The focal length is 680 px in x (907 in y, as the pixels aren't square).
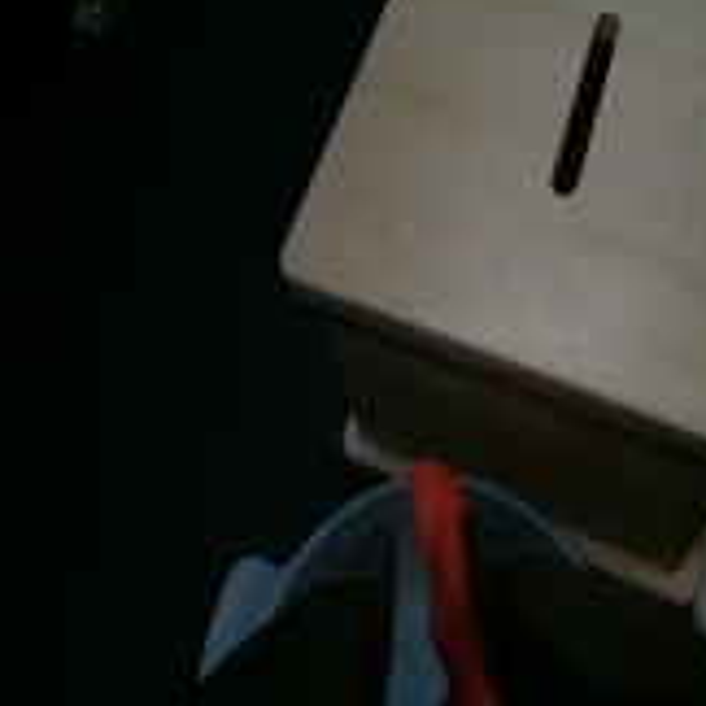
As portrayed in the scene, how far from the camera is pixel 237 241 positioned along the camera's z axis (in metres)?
0.401

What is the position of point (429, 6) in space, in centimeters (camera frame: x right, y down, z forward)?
(3.0, -9.9, 26.8)

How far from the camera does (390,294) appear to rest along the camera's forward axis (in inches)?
8.84

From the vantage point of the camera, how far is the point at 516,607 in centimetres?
9.9

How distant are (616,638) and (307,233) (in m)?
0.173

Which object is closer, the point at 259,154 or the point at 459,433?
the point at 459,433

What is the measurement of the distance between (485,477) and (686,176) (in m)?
0.122

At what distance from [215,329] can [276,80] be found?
136 millimetres

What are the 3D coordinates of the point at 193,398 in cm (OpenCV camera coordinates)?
(-8.3, 1.9, 36.7)

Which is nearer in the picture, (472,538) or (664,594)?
(472,538)

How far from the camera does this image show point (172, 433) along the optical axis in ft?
1.185

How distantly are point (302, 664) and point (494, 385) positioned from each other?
0.159 m

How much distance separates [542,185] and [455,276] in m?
0.040

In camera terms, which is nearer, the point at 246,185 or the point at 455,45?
the point at 455,45

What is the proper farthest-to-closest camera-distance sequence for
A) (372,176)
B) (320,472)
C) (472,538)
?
(320,472), (372,176), (472,538)

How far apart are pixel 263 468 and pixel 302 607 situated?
245 millimetres

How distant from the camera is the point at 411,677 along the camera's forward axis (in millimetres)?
283

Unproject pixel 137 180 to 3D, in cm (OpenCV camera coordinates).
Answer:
(-13.0, -7.7, 43.3)

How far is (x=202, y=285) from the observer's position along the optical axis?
1.291 feet

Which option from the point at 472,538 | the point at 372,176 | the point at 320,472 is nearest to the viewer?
the point at 472,538

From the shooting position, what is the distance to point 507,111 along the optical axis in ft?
0.802

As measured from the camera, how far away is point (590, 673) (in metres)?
0.077

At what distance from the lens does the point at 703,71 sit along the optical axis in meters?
0.237
